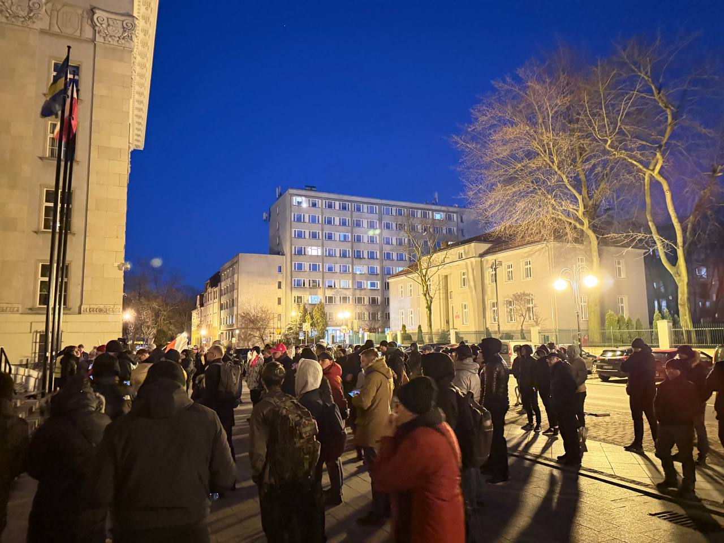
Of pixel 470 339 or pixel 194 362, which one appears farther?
pixel 470 339

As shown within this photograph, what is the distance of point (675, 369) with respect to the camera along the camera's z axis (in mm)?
7141

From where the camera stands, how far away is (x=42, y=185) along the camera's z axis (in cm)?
2170

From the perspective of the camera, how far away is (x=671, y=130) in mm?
28516

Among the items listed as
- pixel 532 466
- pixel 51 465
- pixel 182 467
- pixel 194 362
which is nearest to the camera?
pixel 182 467

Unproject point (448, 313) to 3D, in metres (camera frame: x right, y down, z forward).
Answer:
(9.46, 4.53, 57.59)

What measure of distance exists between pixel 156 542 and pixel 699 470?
27.1 feet

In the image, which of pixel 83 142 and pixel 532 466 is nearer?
pixel 532 466

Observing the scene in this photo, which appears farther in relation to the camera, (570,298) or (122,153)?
(570,298)

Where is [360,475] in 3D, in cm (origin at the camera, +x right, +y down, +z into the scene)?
(-3, 319, 827)

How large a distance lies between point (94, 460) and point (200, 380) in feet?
27.8

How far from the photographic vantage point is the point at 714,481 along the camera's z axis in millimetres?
7445

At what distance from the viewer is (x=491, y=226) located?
103ft

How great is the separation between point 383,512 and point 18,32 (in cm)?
2435

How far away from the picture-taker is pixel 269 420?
420cm

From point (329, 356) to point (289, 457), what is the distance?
429cm

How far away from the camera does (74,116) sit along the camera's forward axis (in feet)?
55.3

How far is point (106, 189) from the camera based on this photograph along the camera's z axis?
2275 centimetres

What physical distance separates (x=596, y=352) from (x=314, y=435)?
30778 millimetres

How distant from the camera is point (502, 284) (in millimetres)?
49969

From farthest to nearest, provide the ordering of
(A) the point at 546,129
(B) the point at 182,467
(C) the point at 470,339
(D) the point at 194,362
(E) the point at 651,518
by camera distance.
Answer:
1. (C) the point at 470,339
2. (A) the point at 546,129
3. (D) the point at 194,362
4. (E) the point at 651,518
5. (B) the point at 182,467

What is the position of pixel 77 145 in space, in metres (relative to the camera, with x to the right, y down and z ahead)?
(-12.07, -5.37, 22.45)

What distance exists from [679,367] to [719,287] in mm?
54918
